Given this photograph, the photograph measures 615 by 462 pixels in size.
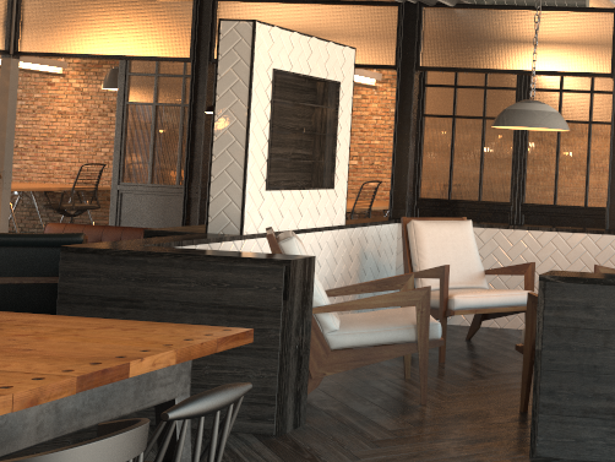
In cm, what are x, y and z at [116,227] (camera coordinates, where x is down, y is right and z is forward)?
(-5, -150, 993)

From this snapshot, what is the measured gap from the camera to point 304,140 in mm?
7229

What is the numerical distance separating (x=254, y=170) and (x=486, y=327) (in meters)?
2.59

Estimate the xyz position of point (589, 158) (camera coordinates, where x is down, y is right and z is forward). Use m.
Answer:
(-0.67, 2.59, 9.70)

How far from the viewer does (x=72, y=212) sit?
55.5ft

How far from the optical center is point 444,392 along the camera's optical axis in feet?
19.8

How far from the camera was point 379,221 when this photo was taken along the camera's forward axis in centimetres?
838

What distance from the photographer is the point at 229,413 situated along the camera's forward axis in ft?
9.76

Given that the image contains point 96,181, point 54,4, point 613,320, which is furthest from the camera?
point 96,181

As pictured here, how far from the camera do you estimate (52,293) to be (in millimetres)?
7163

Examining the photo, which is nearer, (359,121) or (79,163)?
(359,121)

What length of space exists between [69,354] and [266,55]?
13.0 ft

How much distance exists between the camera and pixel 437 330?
18.9 feet

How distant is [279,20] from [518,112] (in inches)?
161

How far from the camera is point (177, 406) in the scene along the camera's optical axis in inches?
109

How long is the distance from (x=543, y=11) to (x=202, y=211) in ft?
12.0

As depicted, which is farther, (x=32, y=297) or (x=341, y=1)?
(x=341, y=1)

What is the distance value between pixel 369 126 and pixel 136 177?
12.7 feet

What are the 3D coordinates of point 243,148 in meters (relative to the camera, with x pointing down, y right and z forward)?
(-0.49, -0.35, 6.64)

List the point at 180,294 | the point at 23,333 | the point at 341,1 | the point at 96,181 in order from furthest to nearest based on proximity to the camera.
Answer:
1. the point at 96,181
2. the point at 341,1
3. the point at 180,294
4. the point at 23,333

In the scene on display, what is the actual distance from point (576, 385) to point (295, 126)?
3.14 m

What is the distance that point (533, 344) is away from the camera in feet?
17.9
